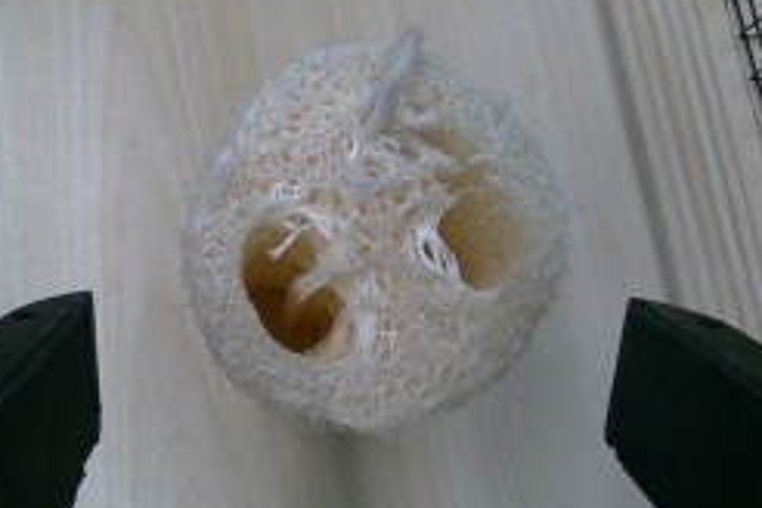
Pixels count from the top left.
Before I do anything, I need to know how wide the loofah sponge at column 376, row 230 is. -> 5.7 cm
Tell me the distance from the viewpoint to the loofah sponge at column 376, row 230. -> 10.7 cm from the camera.
